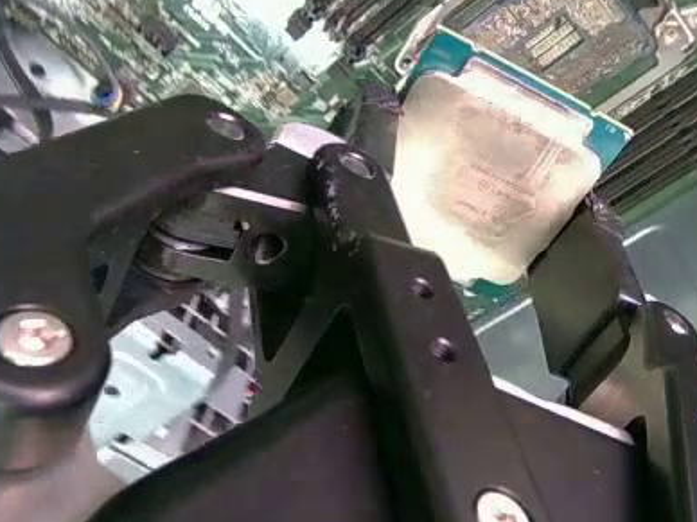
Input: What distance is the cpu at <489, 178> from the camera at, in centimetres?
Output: 14.1 centimetres.
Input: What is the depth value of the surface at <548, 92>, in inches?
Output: 5.2 inches.
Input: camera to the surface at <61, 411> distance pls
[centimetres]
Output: 6.1 centimetres.
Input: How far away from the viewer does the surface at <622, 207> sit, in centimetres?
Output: 29.3 centimetres.
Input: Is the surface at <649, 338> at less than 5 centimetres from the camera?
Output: No.
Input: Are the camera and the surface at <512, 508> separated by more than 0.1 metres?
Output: No.
